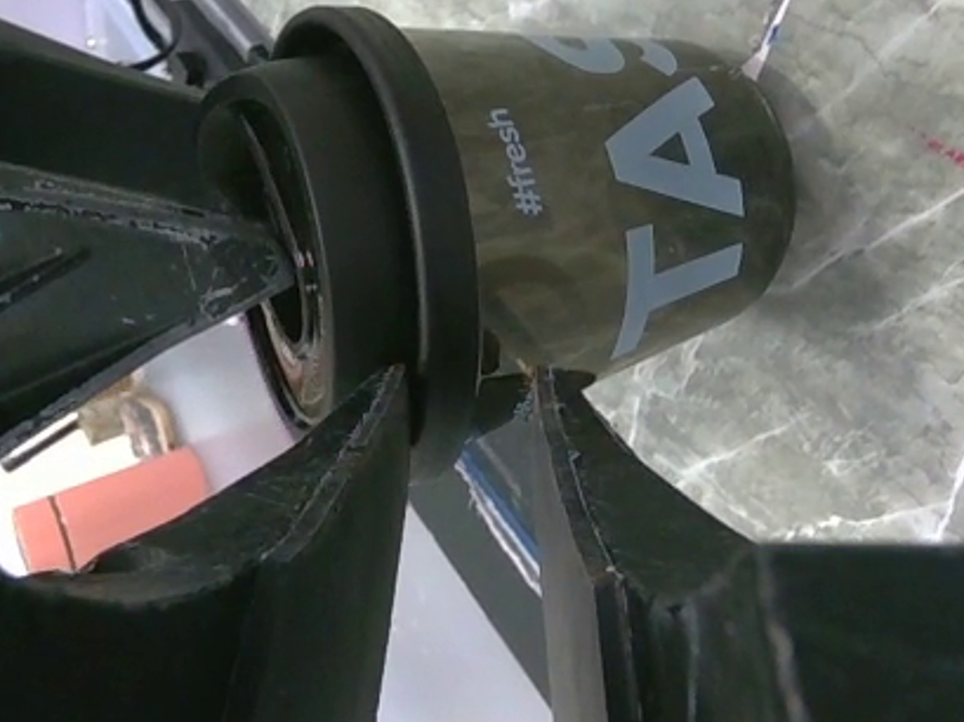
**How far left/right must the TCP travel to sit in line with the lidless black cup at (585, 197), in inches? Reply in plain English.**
Laterally, the lidless black cup at (585, 197) lies away from the gripper tips by 0.8in to the right.

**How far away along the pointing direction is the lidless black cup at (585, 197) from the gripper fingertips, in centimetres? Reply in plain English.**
The fingertips would draw level with the lidless black cup at (585, 197) after a forward move of 3.0cm.

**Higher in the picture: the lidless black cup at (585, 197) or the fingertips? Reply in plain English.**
In the picture, the lidless black cup at (585, 197) appears higher than the fingertips.

